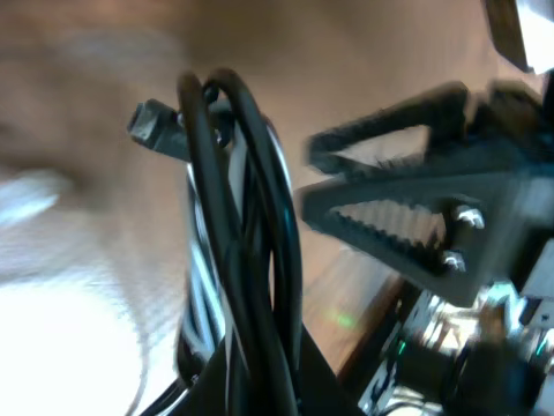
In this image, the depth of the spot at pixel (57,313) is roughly 18.0 centimeters.
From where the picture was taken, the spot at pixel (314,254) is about 33.9 centimeters away.
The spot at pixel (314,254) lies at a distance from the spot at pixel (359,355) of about 16.8 centimeters.
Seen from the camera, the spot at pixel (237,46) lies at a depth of 24.1 centimeters.
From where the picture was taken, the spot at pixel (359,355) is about 43.1 centimeters away.
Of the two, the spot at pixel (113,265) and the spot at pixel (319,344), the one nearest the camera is the spot at pixel (113,265).
